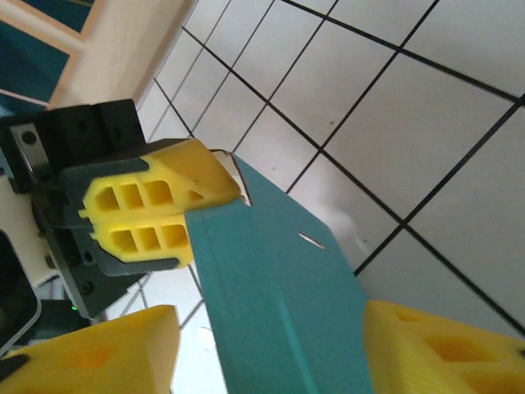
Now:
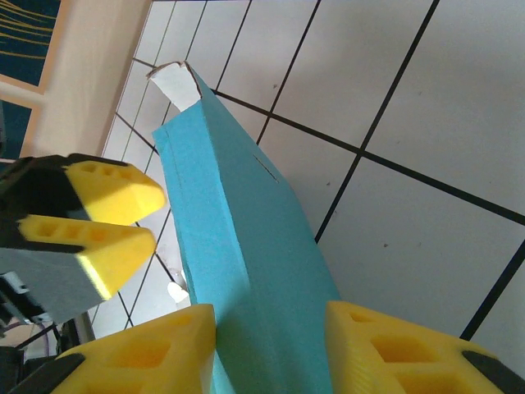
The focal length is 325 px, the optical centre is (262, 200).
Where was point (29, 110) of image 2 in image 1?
[67, 55]
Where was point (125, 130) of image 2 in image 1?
[163, 101]
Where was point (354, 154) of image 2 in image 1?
[397, 223]
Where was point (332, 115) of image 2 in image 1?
[384, 177]
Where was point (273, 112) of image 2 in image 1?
[325, 148]
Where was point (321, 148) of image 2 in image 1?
[366, 205]
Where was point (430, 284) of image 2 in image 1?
hidden
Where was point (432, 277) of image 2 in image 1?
hidden
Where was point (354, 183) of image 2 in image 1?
[390, 250]
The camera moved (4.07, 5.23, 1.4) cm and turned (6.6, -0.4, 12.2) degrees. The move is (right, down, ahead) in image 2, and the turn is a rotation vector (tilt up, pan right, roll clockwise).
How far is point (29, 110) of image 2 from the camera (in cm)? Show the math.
Match in image 1: (67, 55)
Lens distortion: small
Without the rotation = (67, 55) rotated by (-6.6, 0.4, -12.2) degrees = (56, 140)
Shift in y = 140 - 110 = 30 px
Pixels from centre = 140 - 200 = -60 px
Depth = (focal length * move down - pixels from centre * move ahead) / shift = (325 * 5.23 - (-60) * 1.4) / 30 = (1699.75 - (-84)) / 30 = 1783.75 / 30 = 59.5 cm
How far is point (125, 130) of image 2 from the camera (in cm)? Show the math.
Match in image 1: (163, 101)
Lens distortion: small
Without the rotation = (163, 101) rotated by (-6.6, 0.4, -12.2) degrees = (154, 163)
Shift in y = 163 - 130 = 33 px
Pixels from centre = 163 - 200 = -37 px
Depth = (focal length * move down - pixels from centre * move ahead) / shift = (325 * 5.23 - (-37) * 1.4) / 33 = (1699.75 - (-51.8)) / 33 = 1751.55 / 33 = 53.1 cm
